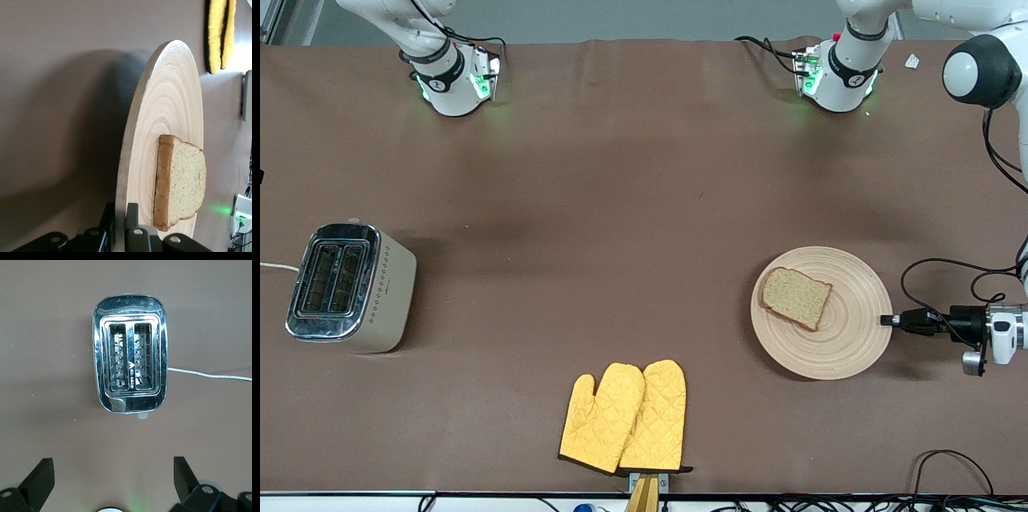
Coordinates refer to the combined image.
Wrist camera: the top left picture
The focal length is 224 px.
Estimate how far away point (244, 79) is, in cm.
106.0
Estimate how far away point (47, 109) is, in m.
0.174
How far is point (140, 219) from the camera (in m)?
0.228
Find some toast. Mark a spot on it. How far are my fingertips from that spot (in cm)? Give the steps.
Where the fingertips would meet: pixel (121, 224), depth ≈ 16.4 cm
Toast: pixel (185, 178), depth ≈ 29.8 cm
Ahead = object depth − fingertip depth = 29.8 − 16.4 = 13.4 cm
Right of the fingertips ≈ 7.7 cm
Down from the fingertips ≈ -1.1 cm
Straight-line distance = √(ahead² + right² + down²) = √(13.4² + 7.7² + (-1.1)²) = 15.5 cm
